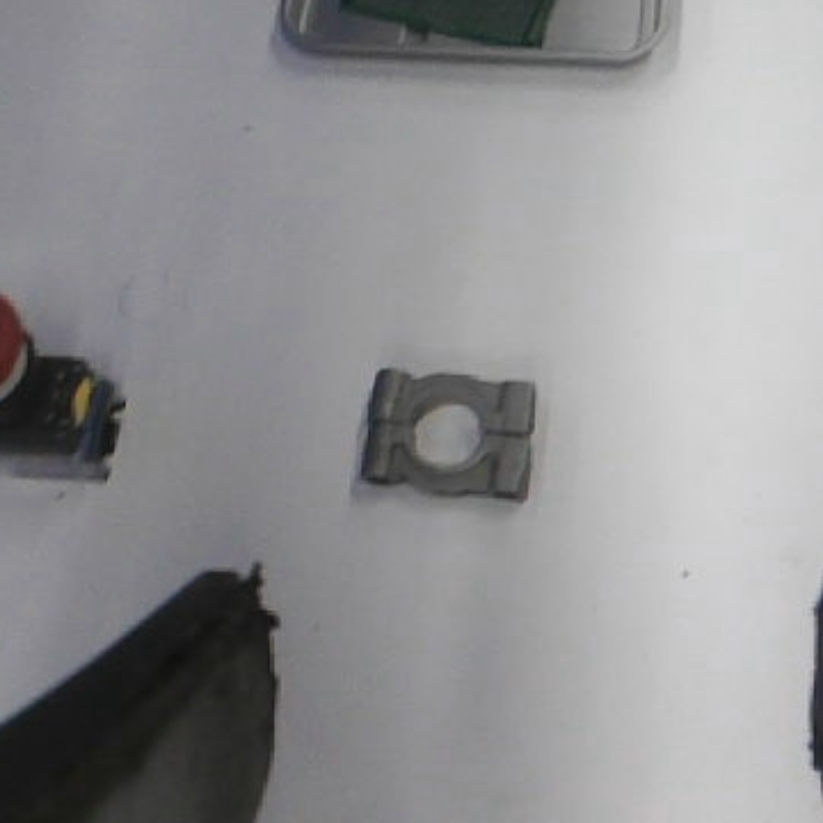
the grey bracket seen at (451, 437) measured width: 0.052 metres
